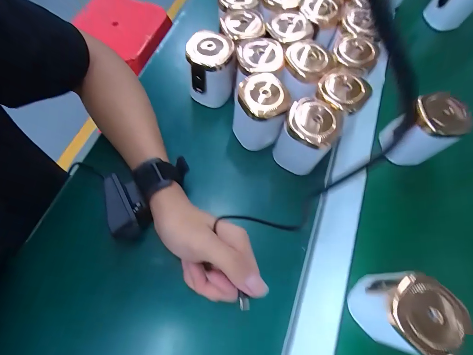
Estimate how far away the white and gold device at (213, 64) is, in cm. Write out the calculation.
Opposite edges: (210, 30), (210, 108)
Physical size ≈ 10.3 cm
Size in the image = 108 - 30 = 78 px
Focal length ≈ 250 px
Distance from the camera = focal length · physical size / size in the image = 250 · 10.3 / 78 = 33.0 cm
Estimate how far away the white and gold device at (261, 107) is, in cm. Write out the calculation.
Opposite edges: (261, 72), (261, 149)
Physical size ≈ 9.4 cm
Size in the image = 149 - 72 = 77 px
Distance from the camera = focal length · physical size / size in the image = 250 · 9.4 / 77 = 30.5 cm
